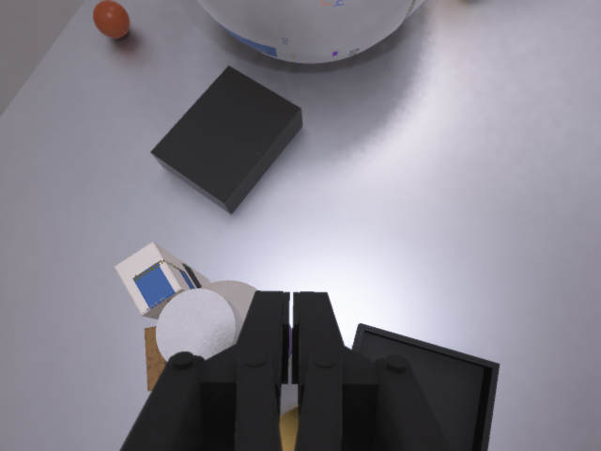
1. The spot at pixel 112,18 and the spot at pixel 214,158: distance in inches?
7.0
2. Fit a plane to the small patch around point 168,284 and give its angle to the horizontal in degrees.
0
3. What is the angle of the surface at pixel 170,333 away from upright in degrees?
90
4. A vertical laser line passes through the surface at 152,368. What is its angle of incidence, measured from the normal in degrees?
1
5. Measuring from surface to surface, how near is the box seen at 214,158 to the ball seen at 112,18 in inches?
4.6
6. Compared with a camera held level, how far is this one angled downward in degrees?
72
